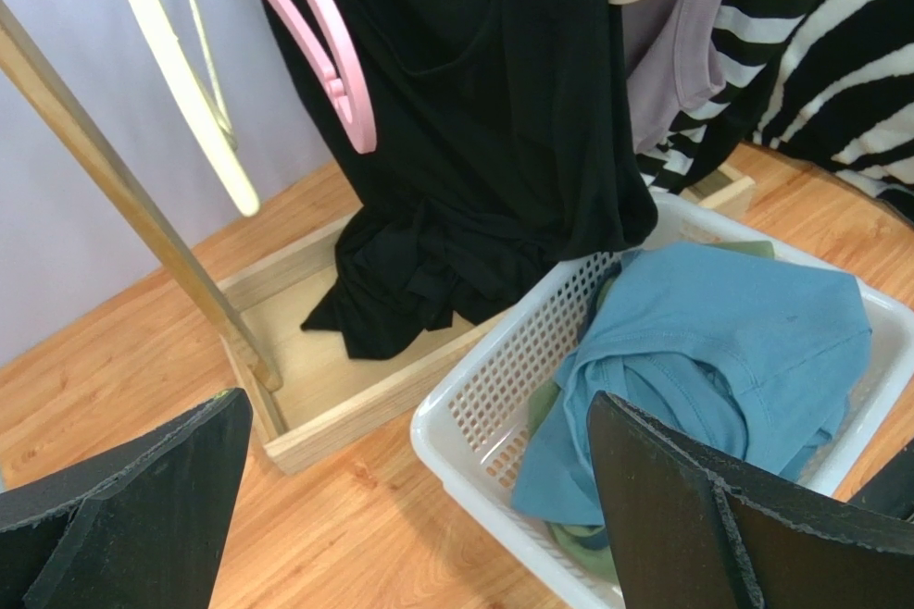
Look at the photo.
how much to nudge the hand left or right for the blue fabric seen at (728, 337)
A. left: 225 mm
B. right: 225 mm
Answer:
B.
fingertips to the blue fabric seen at (728, 337), forward component along the tool axis only?
A. 200 mm
B. 541 mm
C. 328 mm
D. 890 mm
Answer:
A.
